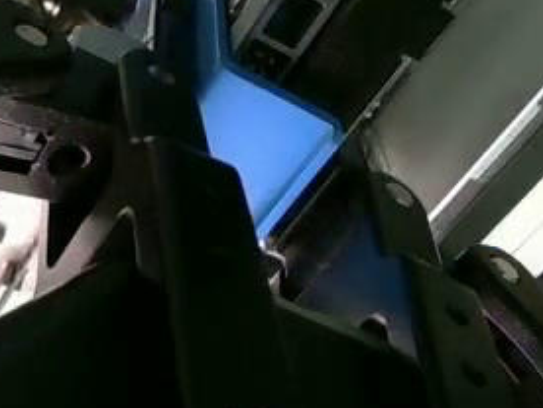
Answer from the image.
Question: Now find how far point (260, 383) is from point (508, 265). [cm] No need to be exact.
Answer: 7

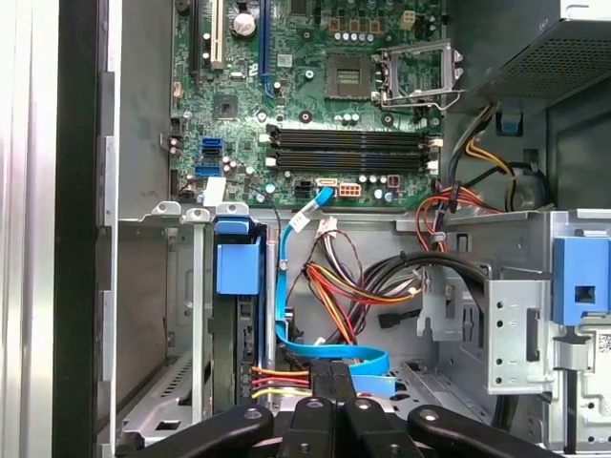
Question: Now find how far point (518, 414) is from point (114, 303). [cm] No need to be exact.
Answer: 24

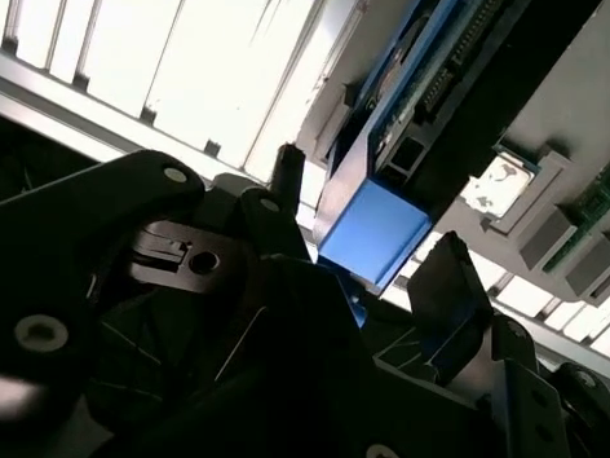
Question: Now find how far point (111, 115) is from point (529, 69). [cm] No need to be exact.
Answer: 24

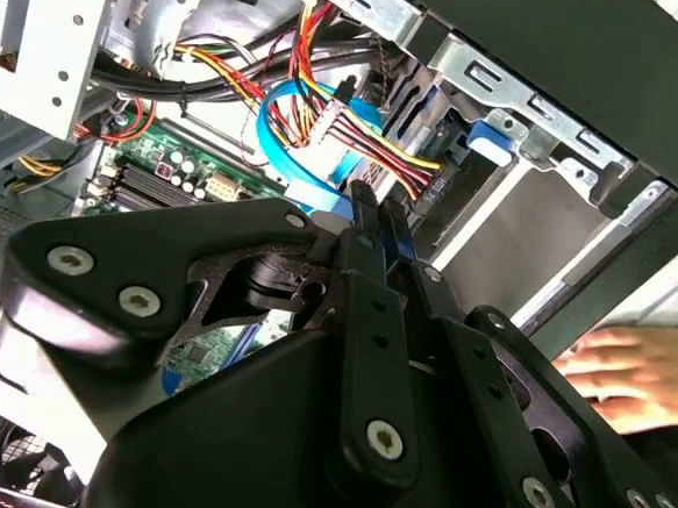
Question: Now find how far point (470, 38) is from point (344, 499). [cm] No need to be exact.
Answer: 13

